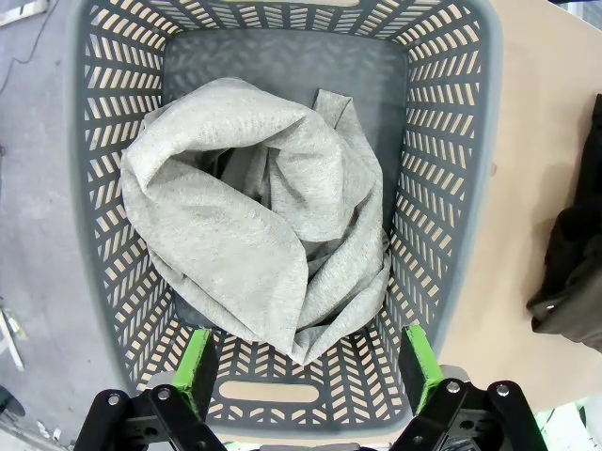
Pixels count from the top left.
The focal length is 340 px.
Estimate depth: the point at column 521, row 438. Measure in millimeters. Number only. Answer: 64
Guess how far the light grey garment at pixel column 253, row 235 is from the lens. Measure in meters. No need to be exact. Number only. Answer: 0.21
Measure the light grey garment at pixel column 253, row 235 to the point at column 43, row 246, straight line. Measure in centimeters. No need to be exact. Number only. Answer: 152
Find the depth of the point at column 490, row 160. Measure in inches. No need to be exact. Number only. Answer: 6
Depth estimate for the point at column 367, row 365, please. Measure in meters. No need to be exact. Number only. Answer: 0.29
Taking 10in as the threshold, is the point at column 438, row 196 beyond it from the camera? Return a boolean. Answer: False
